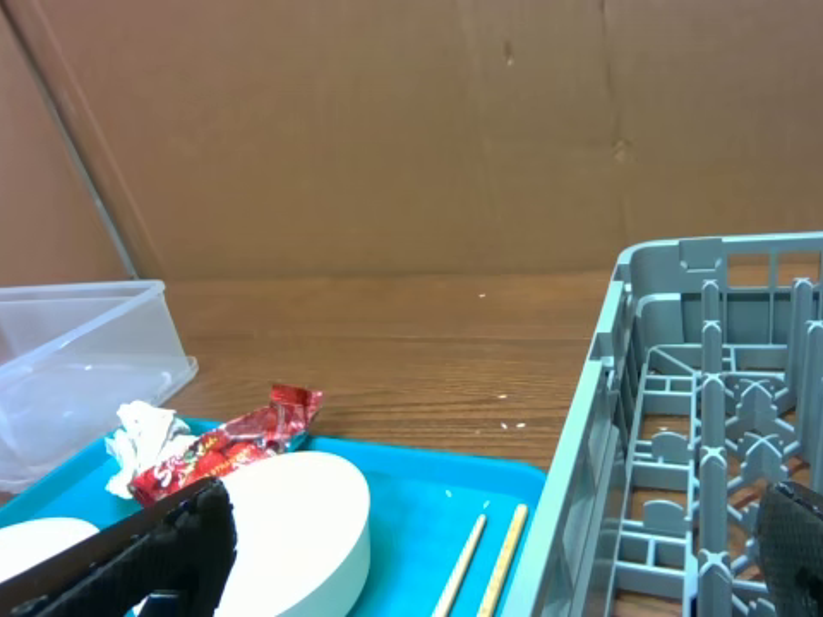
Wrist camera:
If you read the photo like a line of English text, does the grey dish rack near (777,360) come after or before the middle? After.
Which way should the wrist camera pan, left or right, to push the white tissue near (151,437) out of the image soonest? Right.
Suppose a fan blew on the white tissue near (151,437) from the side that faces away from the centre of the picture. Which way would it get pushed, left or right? Right.
